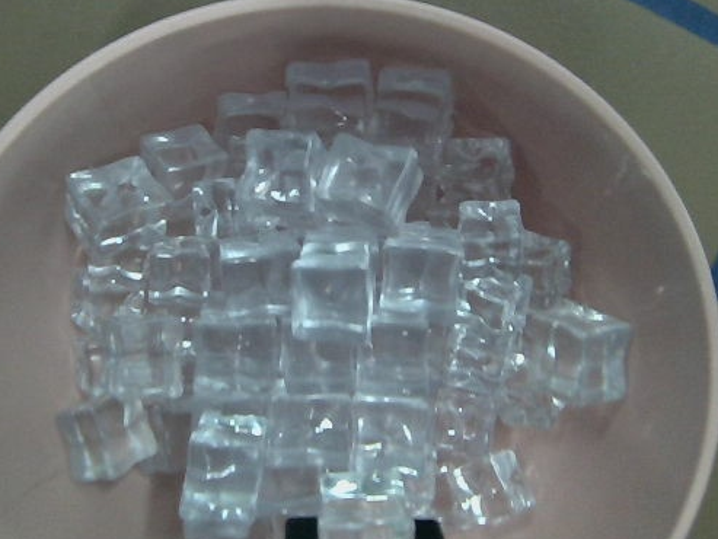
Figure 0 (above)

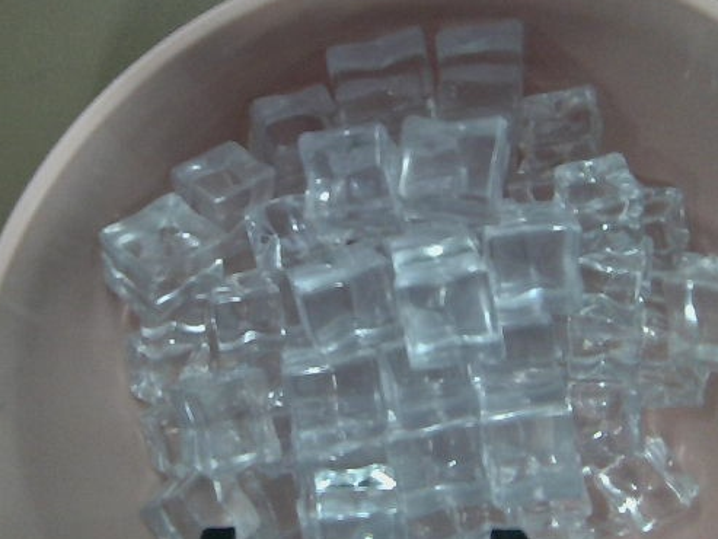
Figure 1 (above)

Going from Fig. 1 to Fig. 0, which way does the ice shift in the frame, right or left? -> left
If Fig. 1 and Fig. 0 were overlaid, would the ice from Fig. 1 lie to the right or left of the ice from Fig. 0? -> right
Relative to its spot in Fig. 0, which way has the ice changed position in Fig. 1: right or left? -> right
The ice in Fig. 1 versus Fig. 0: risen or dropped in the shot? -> risen
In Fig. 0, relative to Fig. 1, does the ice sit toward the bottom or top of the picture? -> bottom
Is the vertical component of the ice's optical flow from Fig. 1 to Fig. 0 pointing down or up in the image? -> down
